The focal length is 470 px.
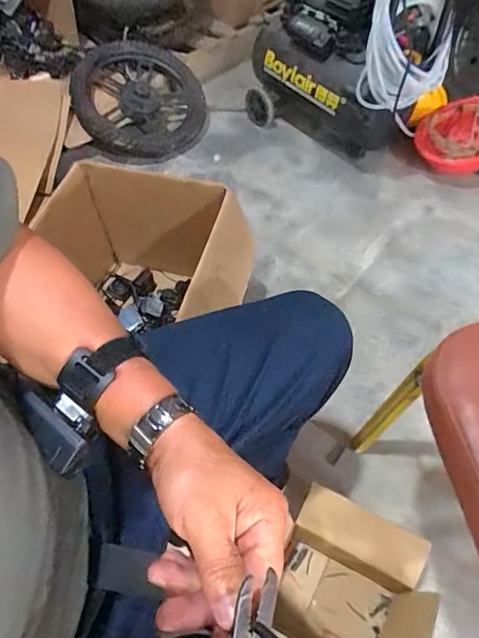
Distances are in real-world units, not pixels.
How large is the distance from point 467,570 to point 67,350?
764 millimetres

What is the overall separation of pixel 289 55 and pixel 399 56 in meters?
0.31

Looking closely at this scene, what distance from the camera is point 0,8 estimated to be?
1.34 m

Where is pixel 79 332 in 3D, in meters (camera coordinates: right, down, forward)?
(-0.118, 0.010, 0.347)

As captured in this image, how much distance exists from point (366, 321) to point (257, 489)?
804 millimetres

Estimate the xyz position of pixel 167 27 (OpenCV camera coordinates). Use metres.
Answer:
(-0.203, -0.816, 1.308)

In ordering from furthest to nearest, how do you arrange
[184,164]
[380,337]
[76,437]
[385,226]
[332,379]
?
1. [184,164]
2. [385,226]
3. [380,337]
4. [332,379]
5. [76,437]

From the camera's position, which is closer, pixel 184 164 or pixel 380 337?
pixel 380 337

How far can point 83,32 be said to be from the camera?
1.44 metres

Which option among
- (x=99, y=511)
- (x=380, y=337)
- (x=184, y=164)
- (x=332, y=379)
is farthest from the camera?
(x=184, y=164)

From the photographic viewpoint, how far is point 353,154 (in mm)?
1336

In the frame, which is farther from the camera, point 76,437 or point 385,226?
point 385,226

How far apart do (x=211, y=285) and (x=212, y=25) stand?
3.853 feet

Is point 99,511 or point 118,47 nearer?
point 99,511

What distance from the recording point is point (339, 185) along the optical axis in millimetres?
1289

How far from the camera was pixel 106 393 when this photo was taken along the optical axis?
0.34 meters

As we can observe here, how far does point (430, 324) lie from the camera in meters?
1.02

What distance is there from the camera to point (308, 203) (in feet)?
3.98

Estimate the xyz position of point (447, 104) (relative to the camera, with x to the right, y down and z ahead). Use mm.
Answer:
(567, -583, 1272)

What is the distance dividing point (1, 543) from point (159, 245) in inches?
30.32

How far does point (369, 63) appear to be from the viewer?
107.8 centimetres

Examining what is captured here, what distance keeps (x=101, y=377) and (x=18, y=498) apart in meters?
0.09

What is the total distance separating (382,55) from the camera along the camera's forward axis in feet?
3.41
